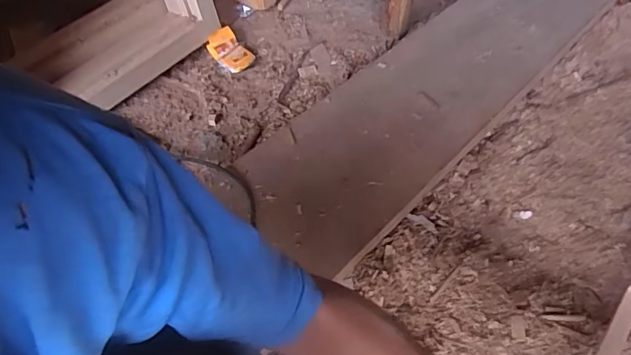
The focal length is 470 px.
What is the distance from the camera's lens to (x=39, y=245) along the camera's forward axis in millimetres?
172

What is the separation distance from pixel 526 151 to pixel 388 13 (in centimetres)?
44.0

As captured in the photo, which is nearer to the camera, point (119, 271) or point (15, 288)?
point (15, 288)

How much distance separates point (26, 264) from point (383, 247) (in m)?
0.614

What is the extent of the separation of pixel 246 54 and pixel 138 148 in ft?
2.868

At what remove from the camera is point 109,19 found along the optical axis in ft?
3.351

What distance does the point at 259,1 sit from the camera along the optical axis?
1.228 m

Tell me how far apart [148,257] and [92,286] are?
0.087 ft

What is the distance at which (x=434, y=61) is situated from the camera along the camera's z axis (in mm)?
989

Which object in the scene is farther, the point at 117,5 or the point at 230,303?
the point at 117,5

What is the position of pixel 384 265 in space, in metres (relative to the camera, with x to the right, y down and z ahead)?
(0.107, 0.137, 0.728)

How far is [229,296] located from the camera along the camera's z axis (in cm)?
28.5

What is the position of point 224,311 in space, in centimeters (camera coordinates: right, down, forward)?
(-5.6, 8.3, 28.9)

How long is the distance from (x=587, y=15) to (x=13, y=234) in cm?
128.9

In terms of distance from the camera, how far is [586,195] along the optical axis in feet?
2.755

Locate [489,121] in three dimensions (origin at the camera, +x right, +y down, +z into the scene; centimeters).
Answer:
(33.5, -10.7, 90.7)

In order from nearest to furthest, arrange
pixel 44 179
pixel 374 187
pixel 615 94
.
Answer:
pixel 44 179, pixel 374 187, pixel 615 94

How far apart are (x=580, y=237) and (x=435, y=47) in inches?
18.98

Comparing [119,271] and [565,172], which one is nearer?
[119,271]

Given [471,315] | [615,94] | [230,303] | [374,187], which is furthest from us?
[615,94]

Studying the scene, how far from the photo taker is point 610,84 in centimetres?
102.0

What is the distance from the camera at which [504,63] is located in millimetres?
1002

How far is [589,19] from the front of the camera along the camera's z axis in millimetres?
1122
